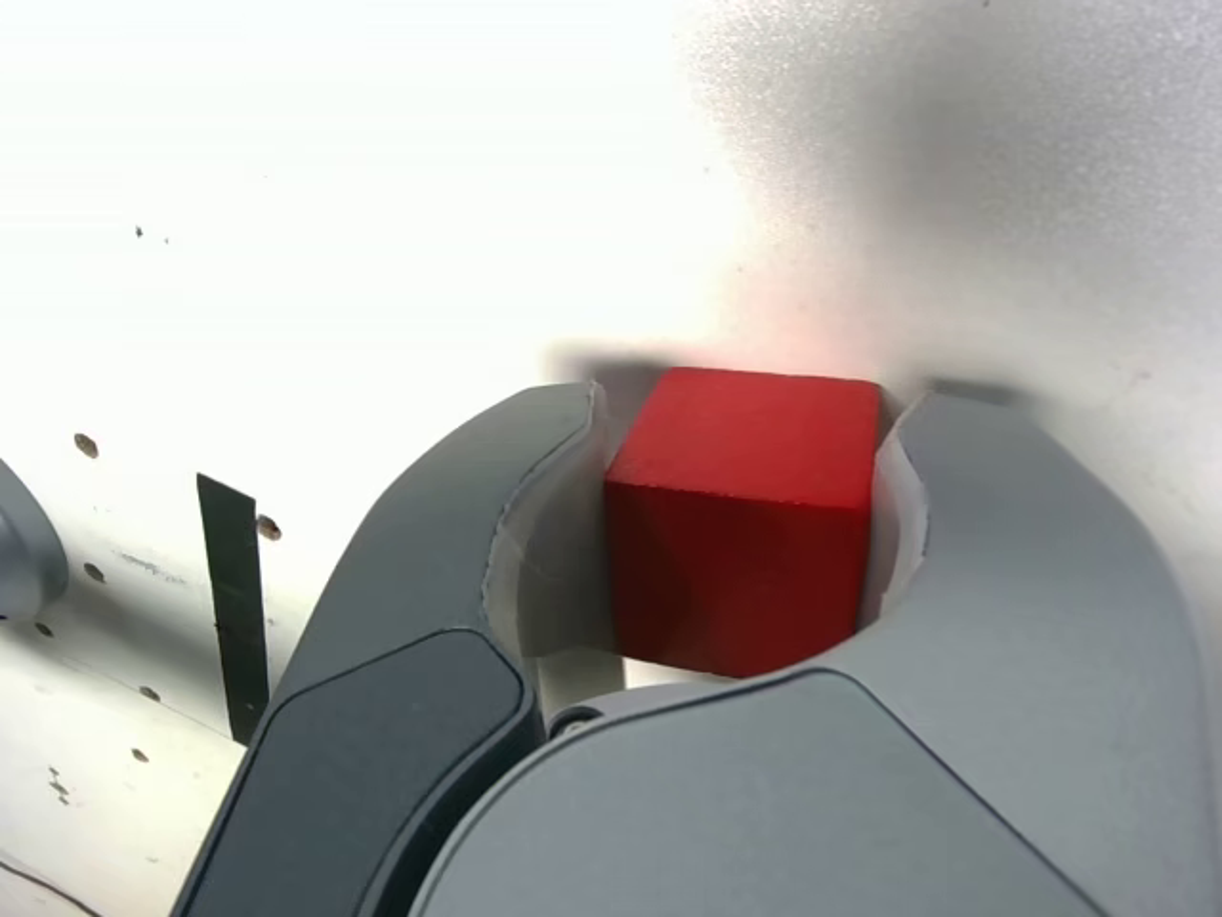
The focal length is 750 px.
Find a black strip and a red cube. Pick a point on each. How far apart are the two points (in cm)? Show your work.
Black strip: pixel (226, 511), depth ≈ 22.1 cm
Red cube: pixel (739, 476), depth ≈ 11.2 cm
Difference across the image ≈ 13.4 cm
Depth difference = 22.1 - 11.2 = 10.9 cm
Distance = √(difference across the image² + depth difference²) = √(13.4² + 10.9²) = 17.3 cm
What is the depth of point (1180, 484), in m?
0.13
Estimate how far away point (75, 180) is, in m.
0.17
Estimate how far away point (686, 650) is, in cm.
12.3
